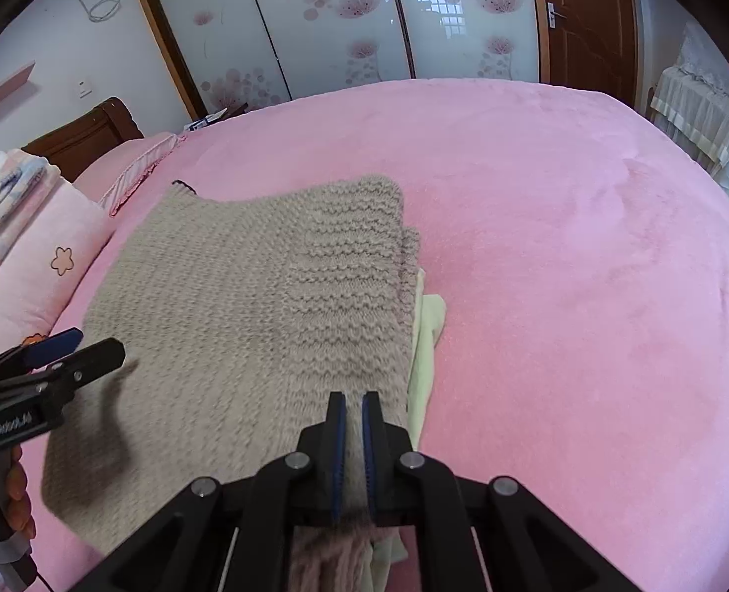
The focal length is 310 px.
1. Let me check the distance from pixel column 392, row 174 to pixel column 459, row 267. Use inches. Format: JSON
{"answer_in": 8.5}
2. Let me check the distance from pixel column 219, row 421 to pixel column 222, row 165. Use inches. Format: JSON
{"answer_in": 27.4}
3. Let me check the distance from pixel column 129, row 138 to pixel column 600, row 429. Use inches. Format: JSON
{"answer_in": 68.3}
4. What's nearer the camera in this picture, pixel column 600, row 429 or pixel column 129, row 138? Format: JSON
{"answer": "pixel column 600, row 429"}
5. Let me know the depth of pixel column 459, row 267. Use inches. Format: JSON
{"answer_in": 11.4}
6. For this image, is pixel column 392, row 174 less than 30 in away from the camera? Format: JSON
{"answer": true}
